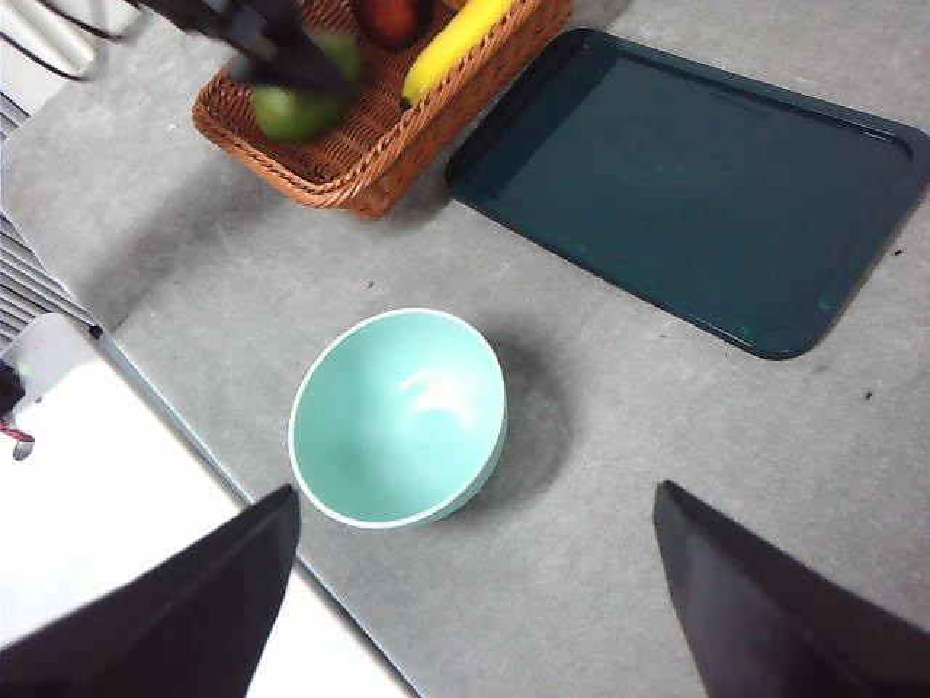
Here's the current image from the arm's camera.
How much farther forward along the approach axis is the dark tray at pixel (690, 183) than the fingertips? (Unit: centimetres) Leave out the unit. 30.8
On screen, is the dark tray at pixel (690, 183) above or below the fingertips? above
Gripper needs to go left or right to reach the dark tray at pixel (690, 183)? right
